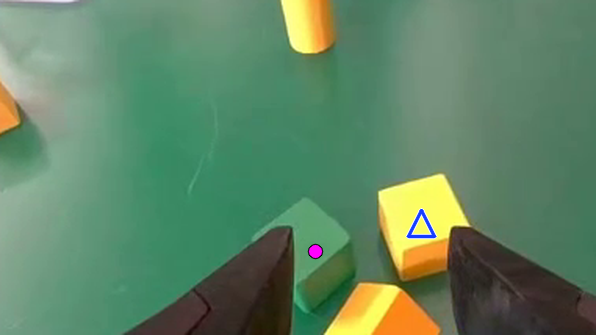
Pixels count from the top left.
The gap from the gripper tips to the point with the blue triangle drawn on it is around 96 millimetres.
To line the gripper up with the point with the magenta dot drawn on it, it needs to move 16 millimetres to the left.
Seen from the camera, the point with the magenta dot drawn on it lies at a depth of 200 millimetres.
